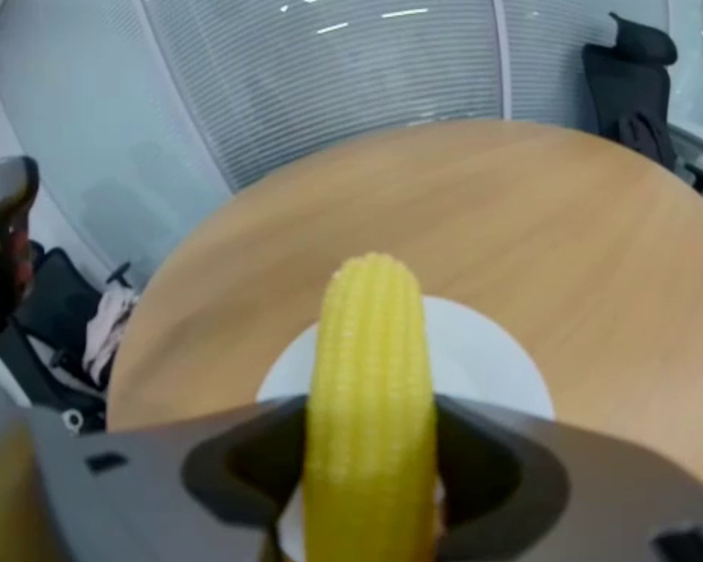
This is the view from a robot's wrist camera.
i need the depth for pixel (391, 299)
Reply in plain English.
Looking through the camera, pixel (391, 299) is about 10 cm away.
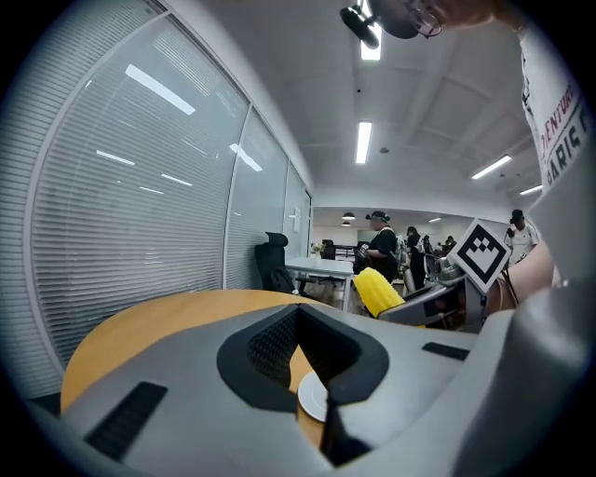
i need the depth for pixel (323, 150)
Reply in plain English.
Looking through the camera, pixel (323, 150) is about 331 cm away.
